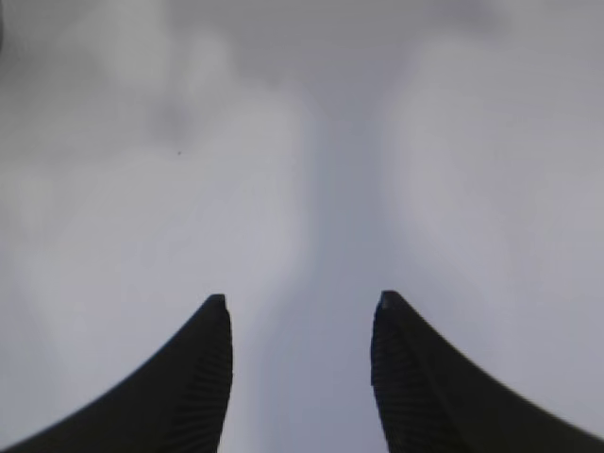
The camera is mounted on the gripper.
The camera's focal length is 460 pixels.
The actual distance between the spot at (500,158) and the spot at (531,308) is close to 9.4 cm.
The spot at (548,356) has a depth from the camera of 28.7 cm.
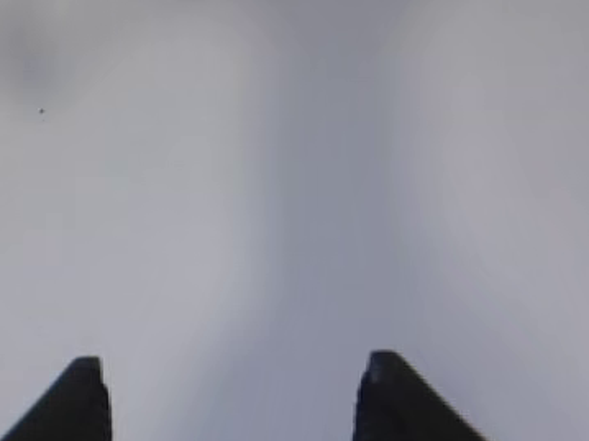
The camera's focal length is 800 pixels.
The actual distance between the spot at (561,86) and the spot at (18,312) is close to 19.6 cm.
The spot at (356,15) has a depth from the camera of 25.3 cm.
